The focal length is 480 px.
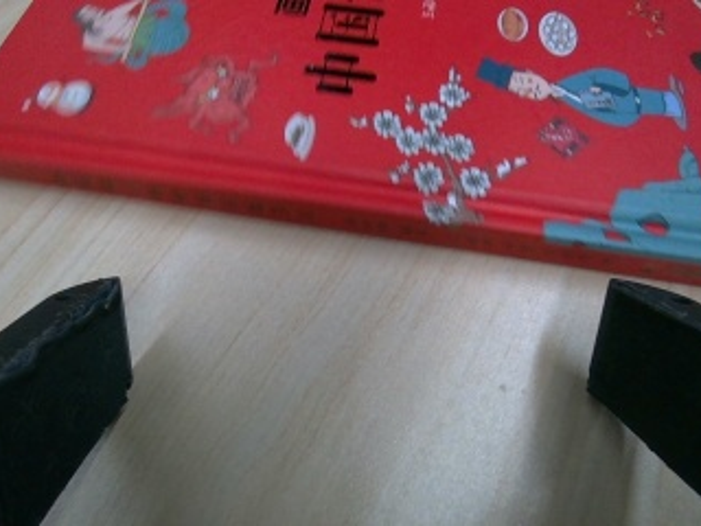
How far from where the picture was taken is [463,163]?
4.37 inches

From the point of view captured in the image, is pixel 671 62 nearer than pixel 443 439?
No

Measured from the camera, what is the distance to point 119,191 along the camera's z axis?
0.112 metres

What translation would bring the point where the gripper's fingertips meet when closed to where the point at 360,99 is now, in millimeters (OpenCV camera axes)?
(1, -48, 4)

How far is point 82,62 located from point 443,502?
0.134 meters

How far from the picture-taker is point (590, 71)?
4.95 inches

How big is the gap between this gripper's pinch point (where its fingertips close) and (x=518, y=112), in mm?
59

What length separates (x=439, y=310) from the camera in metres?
0.106

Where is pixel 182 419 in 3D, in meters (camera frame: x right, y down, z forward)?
(-0.033, 0.031, 0.092)

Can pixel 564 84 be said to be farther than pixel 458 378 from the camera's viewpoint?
Yes

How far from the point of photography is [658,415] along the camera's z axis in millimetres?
76

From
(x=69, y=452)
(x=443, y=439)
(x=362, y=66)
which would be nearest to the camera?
(x=69, y=452)

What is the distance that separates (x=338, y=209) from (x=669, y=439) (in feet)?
0.235

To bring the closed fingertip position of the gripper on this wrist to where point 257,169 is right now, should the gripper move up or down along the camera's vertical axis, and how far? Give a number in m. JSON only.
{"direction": "up", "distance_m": 0.029}

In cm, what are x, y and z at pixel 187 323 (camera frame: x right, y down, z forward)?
(-3.5, 1.3, 10.1)

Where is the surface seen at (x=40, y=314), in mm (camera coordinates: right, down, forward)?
(-46, 8, 67)

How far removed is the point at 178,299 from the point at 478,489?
0.236 ft

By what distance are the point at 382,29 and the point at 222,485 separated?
11.7 centimetres

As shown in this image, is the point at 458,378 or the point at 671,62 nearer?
the point at 458,378

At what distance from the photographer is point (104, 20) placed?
0.125 meters

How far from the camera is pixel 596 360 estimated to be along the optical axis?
0.287ft

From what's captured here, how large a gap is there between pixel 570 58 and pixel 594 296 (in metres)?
0.064

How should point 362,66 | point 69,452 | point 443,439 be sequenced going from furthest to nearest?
point 362,66, point 443,439, point 69,452

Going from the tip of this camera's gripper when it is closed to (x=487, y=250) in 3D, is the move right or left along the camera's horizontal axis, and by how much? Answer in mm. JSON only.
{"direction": "right", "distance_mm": 30}

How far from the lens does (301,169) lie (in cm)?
10.8

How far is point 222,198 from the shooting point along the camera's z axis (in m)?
0.109

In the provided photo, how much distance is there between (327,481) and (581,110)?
10.4 cm
